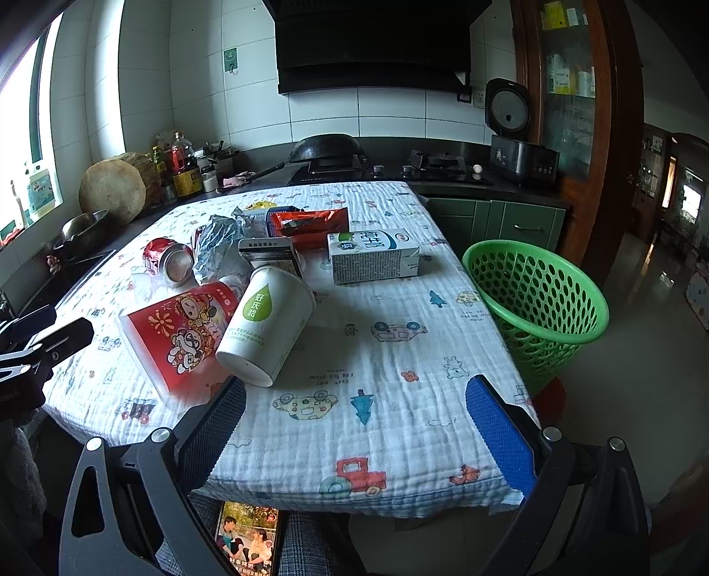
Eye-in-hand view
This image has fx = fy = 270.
From where the picture was taken, the white paper cup at (266,325) is about 0.20 meters away.
Along the camera's viewing axis, the red snack bag at (308,222) is 0.34 meters out.
Comparing how far the point at (292,191) and the milk carton at (372,255) are from the camera, the farther is the point at (292,191).
The distance from the camera to the green basket at (538,301) comes out to 0.47 meters.
